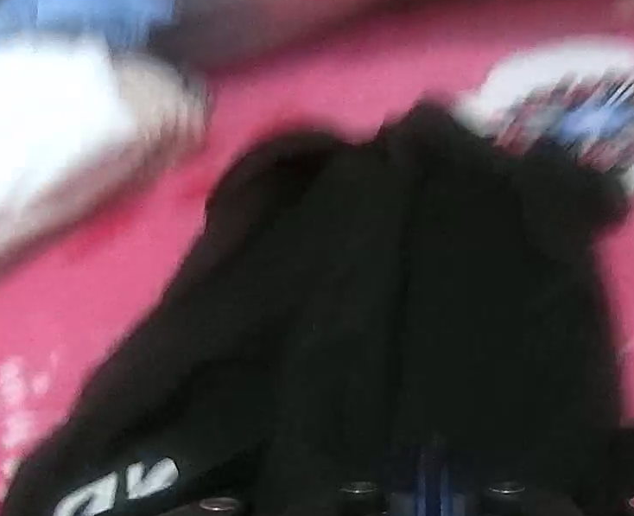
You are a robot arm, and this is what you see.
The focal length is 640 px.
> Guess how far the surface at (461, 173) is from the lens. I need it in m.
0.310 m
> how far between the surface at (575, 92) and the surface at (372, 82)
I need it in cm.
15.7 cm
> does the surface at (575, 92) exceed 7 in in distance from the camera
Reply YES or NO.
YES
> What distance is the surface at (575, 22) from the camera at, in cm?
47.1 cm
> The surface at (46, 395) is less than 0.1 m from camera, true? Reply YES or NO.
NO
